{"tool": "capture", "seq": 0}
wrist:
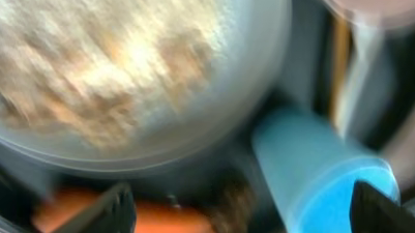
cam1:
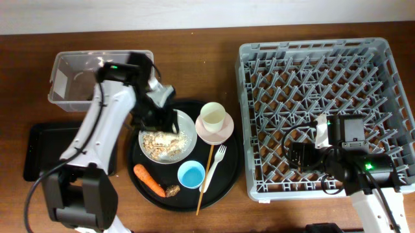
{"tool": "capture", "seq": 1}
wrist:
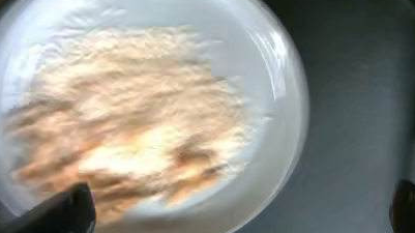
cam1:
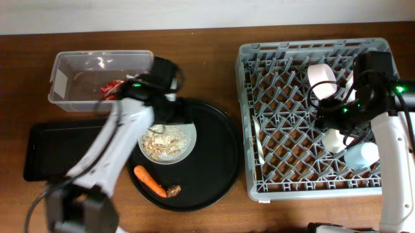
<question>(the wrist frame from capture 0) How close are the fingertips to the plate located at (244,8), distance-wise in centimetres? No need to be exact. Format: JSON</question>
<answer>{"estimate_cm": 14}</answer>
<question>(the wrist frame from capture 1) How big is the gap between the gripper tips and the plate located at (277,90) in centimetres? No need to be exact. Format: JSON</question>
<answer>{"estimate_cm": 13}</answer>
